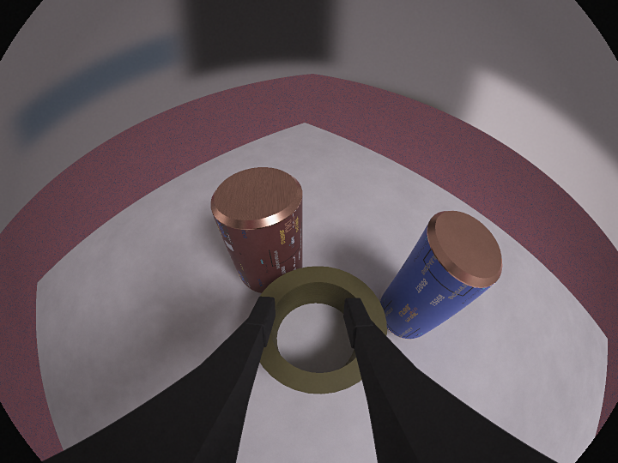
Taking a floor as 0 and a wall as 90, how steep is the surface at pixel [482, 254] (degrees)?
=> 0
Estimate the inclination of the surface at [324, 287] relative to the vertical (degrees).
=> 0
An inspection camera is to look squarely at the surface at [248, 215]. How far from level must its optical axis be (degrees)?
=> 90
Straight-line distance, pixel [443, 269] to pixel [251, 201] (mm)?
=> 136
